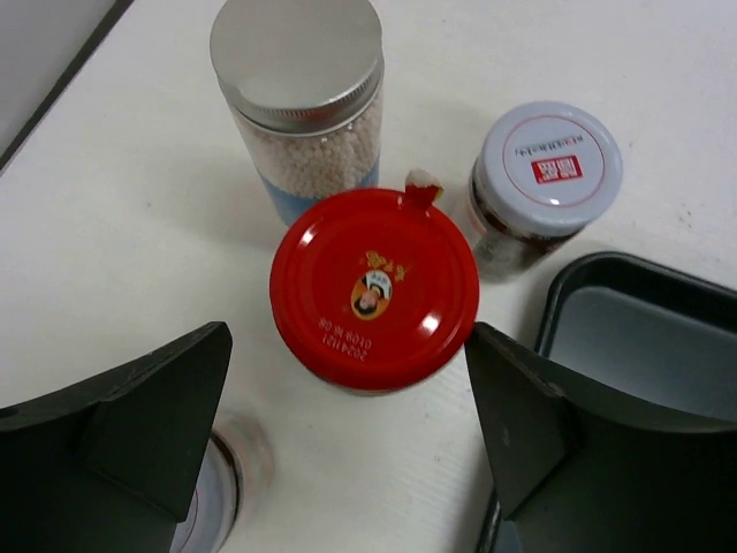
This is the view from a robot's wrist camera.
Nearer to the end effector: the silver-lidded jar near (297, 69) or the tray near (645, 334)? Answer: The silver-lidded jar.
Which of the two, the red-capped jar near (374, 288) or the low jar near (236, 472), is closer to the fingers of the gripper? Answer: The red-capped jar.
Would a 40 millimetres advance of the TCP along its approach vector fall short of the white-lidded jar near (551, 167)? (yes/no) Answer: Yes.
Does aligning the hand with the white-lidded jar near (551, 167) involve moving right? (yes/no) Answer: Yes.
